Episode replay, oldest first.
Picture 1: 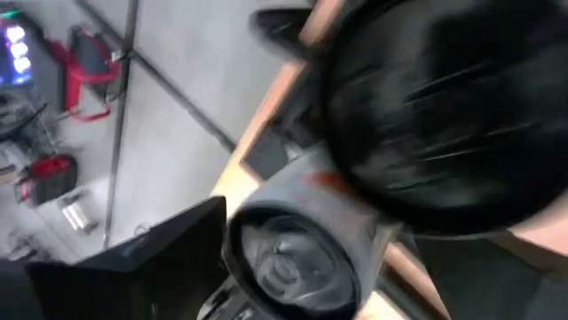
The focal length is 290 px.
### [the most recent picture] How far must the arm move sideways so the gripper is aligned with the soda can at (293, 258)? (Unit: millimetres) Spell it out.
eight millimetres left

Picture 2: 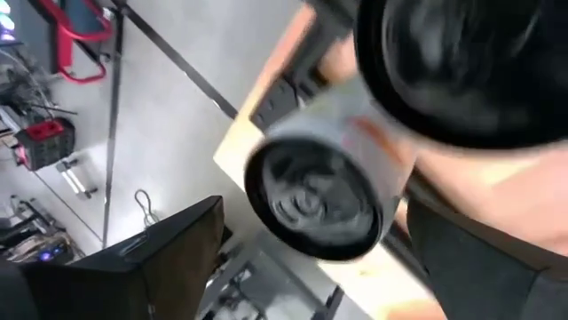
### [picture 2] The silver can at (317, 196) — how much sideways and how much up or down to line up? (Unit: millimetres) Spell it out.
two millimetres right, five millimetres up

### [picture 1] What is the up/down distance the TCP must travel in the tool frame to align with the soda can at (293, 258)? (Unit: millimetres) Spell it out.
five millimetres down

